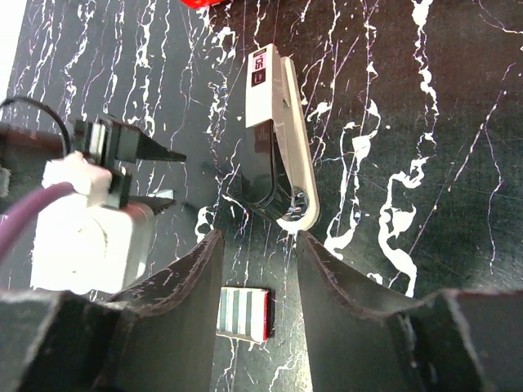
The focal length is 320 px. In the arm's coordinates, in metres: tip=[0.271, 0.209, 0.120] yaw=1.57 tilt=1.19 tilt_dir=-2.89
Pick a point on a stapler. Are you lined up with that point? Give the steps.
Stapler: pixel (279, 181)
Spot straight below the gripper: (339, 254)
Gap right in the picture ≈ -0.015 m
Gap up in the picture ≈ 0.043 m
Picture right, in the arm's axes = (cos(yaw), sin(yaw)) = (cos(1.57), sin(1.57)) = (0.001, 1.000)
Picture up, in the arm's axes = (-sin(yaw), cos(yaw)) = (-1.000, 0.001)
Move = gap right × picture right + gap up × picture up = -0.015 × (0.001, 1.000) + 0.043 × (-1.000, 0.001) = (-0.043, -0.015) m
New position = tip + move = (0.271, 0.209) + (-0.043, -0.015) = (0.228, 0.194) m
Distance to move = √((-0.043)² + (-0.015)²) = 0.046 m
Lined up (within 0.02 m)? 0.046 ≥ 0.02, so no
